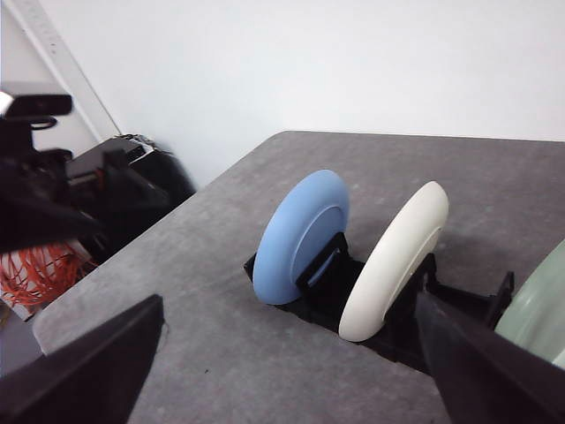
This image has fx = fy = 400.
Where along the depth axis is pixel <254, 303>, counting from the camera in meters? 0.617 meters
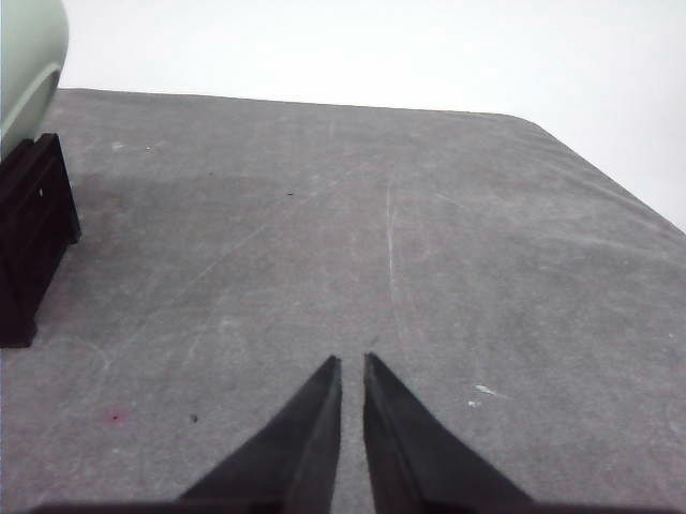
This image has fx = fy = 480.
Where along the depth axis is pixel <415, 277>, counting from the camera in meters? 0.359 meters
